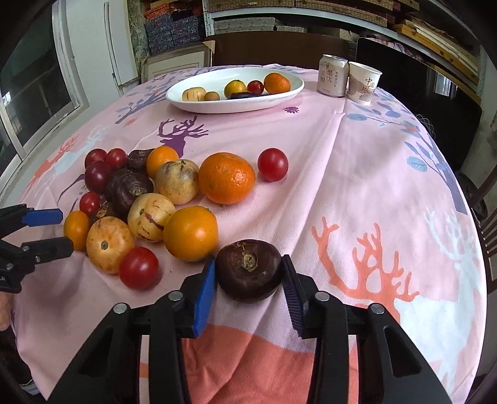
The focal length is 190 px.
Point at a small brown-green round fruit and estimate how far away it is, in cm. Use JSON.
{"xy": [211, 96], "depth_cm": 25.1}
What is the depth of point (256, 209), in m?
0.156
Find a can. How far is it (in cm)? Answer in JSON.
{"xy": [334, 67], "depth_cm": 26.9}
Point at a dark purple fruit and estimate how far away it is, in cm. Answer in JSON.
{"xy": [249, 274], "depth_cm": 10.5}
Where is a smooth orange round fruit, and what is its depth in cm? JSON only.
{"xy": [226, 177], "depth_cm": 13.8}
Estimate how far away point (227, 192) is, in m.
0.140
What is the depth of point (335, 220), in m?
0.142
